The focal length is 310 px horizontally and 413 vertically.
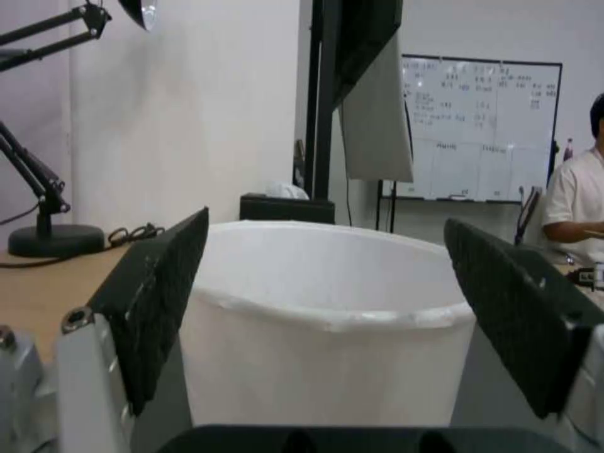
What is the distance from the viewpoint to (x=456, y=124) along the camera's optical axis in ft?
8.93

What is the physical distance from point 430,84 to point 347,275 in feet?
9.06

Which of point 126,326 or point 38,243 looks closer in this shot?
point 126,326

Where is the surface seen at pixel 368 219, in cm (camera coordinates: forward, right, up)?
(301.3, 66.5, 5.7)

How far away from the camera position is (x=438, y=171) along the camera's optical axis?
9.162 ft

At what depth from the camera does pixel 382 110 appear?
1.70 m

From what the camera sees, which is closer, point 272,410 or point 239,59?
point 272,410

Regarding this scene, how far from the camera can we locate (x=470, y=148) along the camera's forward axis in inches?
110.09

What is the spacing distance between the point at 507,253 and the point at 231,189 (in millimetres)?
704

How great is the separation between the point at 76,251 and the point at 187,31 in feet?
1.43

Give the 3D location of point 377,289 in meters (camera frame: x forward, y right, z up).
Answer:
(0.304, 0.076, -0.046)

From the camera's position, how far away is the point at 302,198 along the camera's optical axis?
2.237 feet

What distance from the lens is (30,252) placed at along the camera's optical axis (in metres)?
0.52

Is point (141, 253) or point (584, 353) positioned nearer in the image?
point (584, 353)

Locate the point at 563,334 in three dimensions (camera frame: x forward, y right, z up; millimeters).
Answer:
(72, 63, -19)

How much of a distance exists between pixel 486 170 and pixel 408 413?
318.2cm

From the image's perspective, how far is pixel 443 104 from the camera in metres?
2.69

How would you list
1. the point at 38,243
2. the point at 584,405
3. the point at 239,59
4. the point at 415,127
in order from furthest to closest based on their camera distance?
the point at 415,127
the point at 239,59
the point at 38,243
the point at 584,405

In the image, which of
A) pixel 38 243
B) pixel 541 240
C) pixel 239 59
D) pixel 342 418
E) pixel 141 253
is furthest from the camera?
pixel 541 240

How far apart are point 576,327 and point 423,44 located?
3061mm

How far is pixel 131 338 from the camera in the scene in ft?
0.24

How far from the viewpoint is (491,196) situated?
111.40 inches

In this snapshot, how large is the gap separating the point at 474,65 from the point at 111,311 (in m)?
3.21
